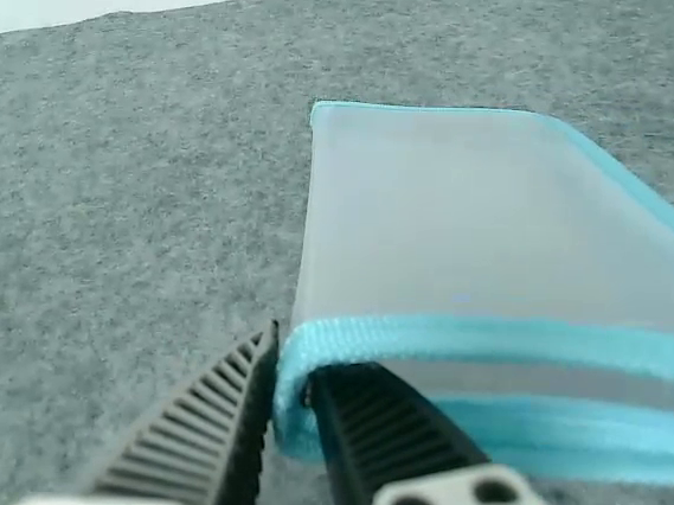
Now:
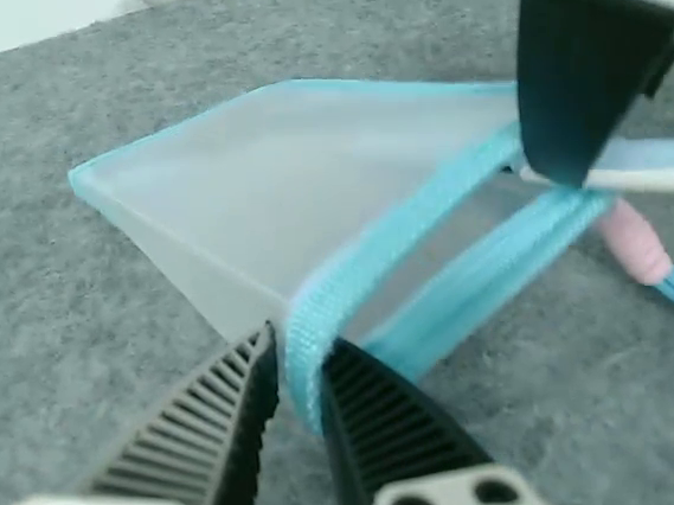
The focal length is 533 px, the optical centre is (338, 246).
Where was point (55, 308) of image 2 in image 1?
[202, 260]
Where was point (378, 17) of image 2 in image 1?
[545, 27]
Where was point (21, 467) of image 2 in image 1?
[157, 405]
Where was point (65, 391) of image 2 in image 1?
[205, 341]
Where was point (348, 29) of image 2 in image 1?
[512, 35]
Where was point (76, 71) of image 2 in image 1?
[238, 39]
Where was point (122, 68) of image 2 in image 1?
[282, 42]
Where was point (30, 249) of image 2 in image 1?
[183, 200]
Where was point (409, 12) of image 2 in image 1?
[579, 27]
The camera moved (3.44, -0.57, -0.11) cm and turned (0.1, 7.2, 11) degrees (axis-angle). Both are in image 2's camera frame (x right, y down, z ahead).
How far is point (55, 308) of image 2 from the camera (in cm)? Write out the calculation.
In image 1: (202, 260)
Lens distortion: small
Without the rotation = (202, 260) rotated by (-0.1, -7.2, -11) degrees = (134, 295)
Disparity in x = 134 - 55 = 79 px
Pixels from centre = 134 - 338 = -204 px
Depth = (focal length · move right - pixels from centre · move ahead) / disparity = (533 · 3.44 - (-204) · (-0.11)) / 79 = (1833.52 - 22.44) / 79 = 1811.08 / 79 = 22.9 cm
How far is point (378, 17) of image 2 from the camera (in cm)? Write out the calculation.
In image 1: (545, 27)
Lens distortion: small
Without the rotation = (545, 27) rotated by (-0.1, -7.2, -11) degrees = (428, 8)
Disparity in x = 428 - 378 = 50 px
Pixels from centre = 428 - 338 = 90 px
Depth = (focal length · move right - pixels from centre · move ahead) / disparity = (533 · 3.44 - 90 · (-0.11)) / 50 = (1833.52 - (-9.9)) / 50 = 1843.42 / 50 = 36.9 cm
